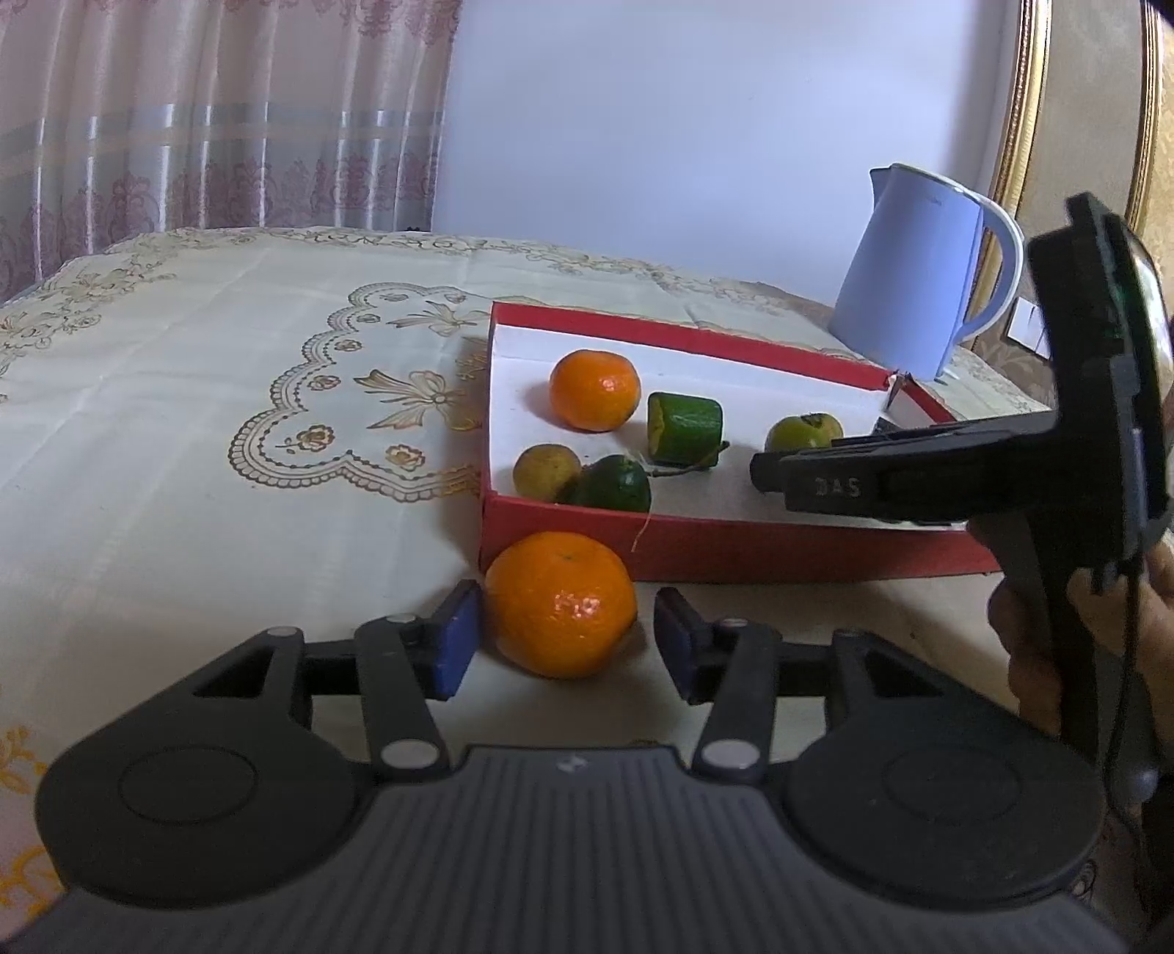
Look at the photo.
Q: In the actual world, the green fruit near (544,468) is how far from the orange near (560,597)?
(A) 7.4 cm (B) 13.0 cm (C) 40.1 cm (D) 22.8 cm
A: A
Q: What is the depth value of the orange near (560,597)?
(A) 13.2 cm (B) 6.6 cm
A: A
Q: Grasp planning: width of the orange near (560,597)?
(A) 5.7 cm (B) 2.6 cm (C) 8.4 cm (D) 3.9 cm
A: D
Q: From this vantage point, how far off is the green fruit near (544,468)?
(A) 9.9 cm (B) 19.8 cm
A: B
